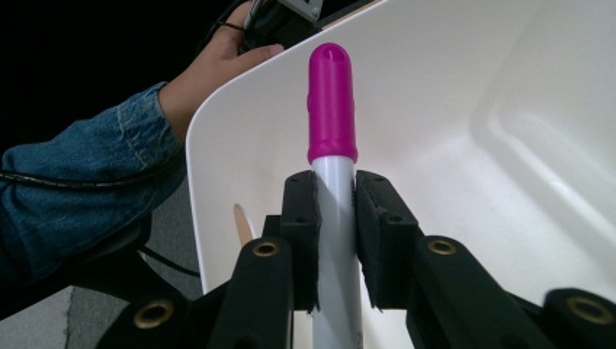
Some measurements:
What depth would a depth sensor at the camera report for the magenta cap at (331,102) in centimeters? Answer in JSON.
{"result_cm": 10.7}

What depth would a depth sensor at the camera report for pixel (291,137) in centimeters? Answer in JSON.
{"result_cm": 21.9}

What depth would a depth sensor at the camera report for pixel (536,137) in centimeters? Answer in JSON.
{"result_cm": 24.3}

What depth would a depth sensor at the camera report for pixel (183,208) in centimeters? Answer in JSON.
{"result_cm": 111.1}

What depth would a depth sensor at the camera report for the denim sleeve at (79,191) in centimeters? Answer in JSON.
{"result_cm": 29.0}

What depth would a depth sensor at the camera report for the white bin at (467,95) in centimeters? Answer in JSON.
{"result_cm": 25.4}

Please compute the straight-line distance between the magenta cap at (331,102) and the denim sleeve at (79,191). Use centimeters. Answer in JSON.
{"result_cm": 28.9}

